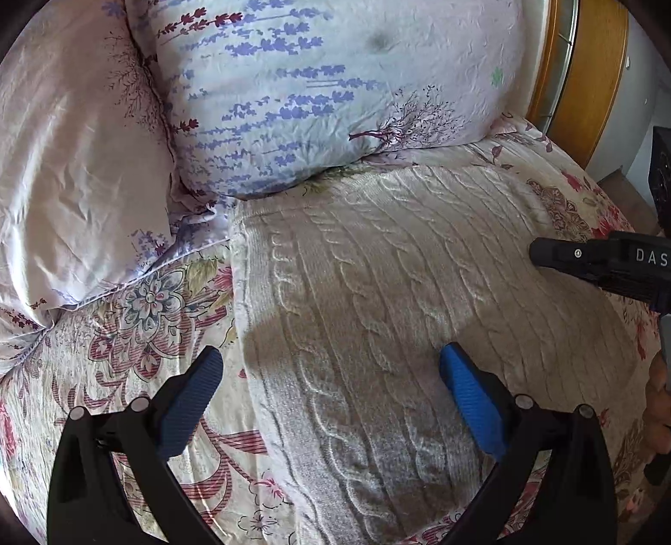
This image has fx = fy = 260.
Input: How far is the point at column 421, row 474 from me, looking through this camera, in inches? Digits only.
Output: 3
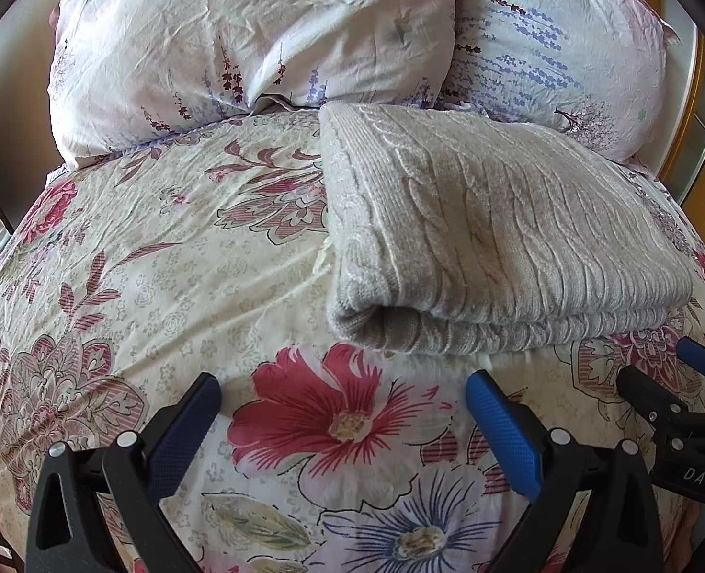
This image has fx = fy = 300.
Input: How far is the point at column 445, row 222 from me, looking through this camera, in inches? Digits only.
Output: 4
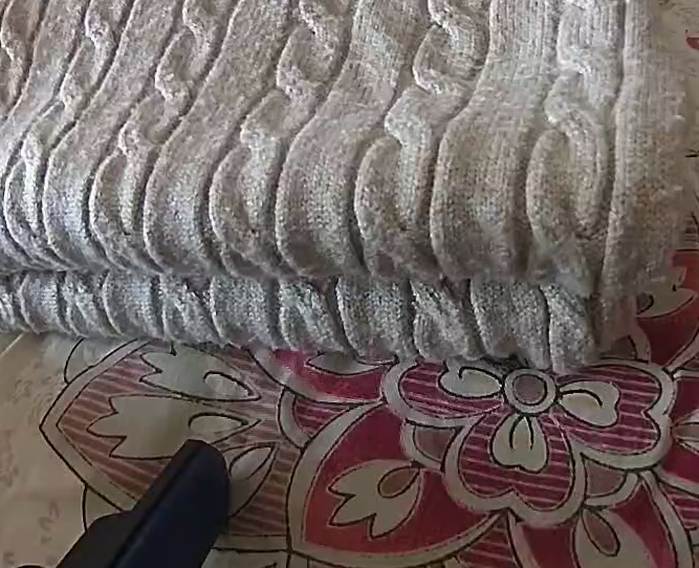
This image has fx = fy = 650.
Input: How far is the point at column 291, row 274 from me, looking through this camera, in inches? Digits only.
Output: 4
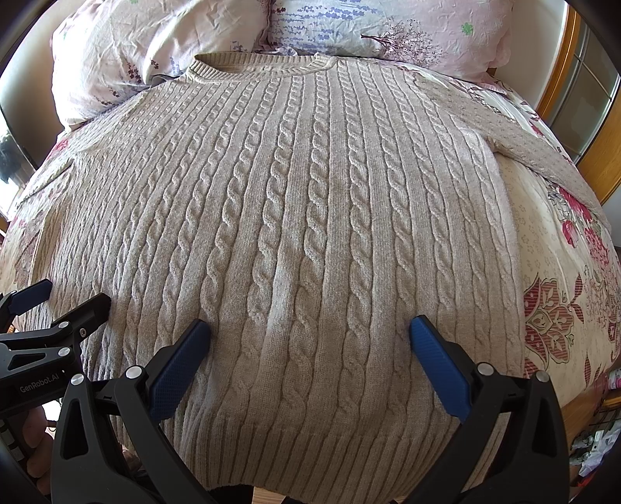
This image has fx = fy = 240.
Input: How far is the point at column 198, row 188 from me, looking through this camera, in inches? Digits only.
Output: 5
